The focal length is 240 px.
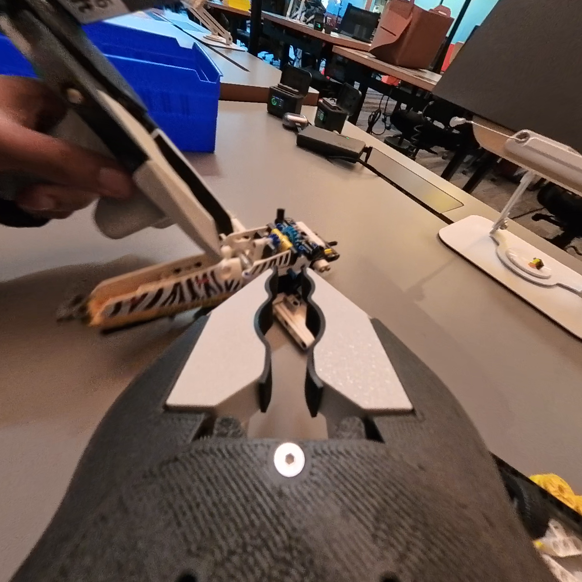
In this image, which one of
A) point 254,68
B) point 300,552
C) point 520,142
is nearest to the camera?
point 300,552

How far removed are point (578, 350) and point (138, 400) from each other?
418 mm

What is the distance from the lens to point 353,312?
0.318 feet

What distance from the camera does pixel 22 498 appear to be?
121mm

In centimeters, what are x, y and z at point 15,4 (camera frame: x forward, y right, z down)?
(11.2, -12.7, -13.2)

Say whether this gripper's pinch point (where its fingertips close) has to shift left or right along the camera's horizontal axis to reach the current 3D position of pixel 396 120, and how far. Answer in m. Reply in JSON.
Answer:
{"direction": "right", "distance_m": 0.794}

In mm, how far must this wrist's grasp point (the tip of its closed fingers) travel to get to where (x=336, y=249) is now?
166

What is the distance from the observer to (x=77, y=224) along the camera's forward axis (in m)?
0.243

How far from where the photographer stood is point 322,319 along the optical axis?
94mm

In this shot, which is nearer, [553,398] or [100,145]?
[100,145]

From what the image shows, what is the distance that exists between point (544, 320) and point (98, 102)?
45.4cm

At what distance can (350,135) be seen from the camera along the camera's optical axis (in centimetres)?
61.3

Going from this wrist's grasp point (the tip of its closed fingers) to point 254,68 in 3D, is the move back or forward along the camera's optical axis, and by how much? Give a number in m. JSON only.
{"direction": "forward", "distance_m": 0.620}

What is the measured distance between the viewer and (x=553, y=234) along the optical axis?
7.160 ft

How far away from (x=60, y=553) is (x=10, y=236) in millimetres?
290

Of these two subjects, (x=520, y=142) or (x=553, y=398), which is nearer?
(x=553, y=398)

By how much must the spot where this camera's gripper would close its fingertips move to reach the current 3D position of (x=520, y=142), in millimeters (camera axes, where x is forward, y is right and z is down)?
(104, 242, -142)

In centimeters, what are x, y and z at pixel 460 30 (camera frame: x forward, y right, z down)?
(340.4, 236.0, -363.6)

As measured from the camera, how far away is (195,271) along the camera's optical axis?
0.171 m

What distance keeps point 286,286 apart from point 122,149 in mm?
142

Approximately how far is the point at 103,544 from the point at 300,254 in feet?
0.600

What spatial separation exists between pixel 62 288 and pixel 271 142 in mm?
429

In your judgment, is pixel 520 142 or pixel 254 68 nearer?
pixel 520 142

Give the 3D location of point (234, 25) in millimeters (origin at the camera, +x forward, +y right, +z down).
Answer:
(3335, -772, -3633)

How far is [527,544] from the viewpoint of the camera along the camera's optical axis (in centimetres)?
4.3

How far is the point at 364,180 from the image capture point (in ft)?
1.499

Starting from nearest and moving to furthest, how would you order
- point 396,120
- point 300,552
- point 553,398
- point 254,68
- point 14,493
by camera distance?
point 300,552 → point 14,493 → point 553,398 → point 254,68 → point 396,120
